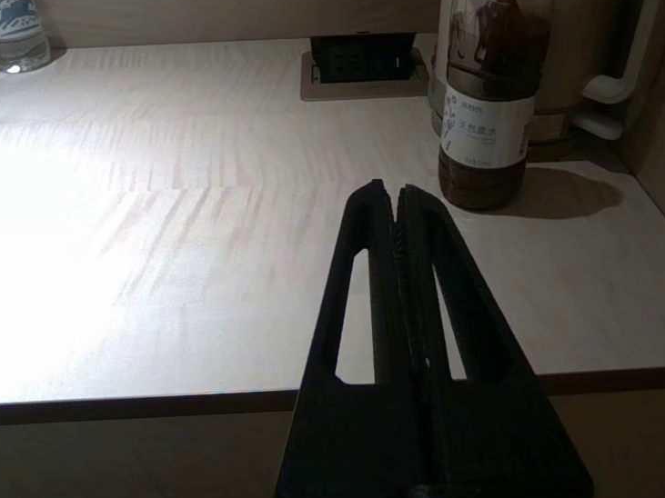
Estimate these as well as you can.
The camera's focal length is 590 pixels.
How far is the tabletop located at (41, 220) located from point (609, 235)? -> 0.415 meters
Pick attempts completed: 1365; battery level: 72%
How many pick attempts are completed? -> 1365 pick attempts are completed.
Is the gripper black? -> Yes, it's black.
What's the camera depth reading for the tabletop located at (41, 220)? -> 0.445 meters
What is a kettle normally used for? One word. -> Boiling
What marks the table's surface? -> Streaky wood-grain pattern
